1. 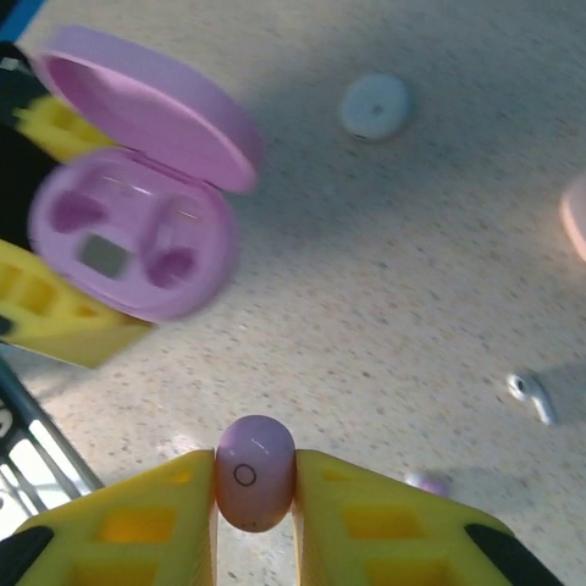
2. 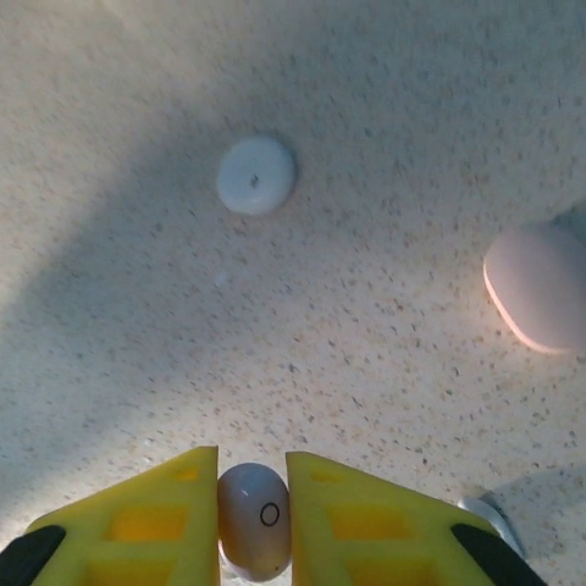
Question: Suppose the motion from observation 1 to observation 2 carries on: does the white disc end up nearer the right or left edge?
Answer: Left.

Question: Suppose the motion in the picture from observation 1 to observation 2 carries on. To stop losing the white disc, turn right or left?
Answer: Left.

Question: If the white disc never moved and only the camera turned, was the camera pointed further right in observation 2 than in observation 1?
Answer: Yes.

